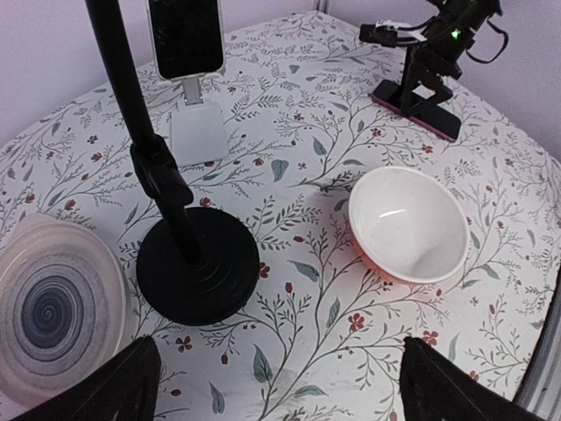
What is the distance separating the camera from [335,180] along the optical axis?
32.6 cm

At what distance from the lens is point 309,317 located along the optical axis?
24.1 cm

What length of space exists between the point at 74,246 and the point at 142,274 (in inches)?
3.44

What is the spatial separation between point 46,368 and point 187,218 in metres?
0.196

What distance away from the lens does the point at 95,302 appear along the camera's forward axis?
8.80 inches

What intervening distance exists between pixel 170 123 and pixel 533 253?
0.506m

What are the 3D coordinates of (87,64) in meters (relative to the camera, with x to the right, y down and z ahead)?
(-0.319, -0.238, 0.393)

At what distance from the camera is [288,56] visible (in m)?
0.482

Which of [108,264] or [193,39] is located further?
[193,39]

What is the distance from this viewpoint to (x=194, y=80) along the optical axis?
1.104 ft

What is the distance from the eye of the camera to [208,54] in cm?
28.0

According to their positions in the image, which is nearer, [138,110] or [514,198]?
[138,110]

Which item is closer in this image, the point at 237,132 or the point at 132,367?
the point at 132,367

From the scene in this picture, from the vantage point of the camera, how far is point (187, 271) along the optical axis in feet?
0.780

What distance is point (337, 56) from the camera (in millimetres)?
495

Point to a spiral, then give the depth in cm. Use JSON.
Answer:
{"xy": [53, 306], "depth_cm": 21.5}

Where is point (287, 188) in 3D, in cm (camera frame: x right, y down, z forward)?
(1.1, -1.9, 31.7)

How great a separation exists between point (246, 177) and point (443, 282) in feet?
0.767
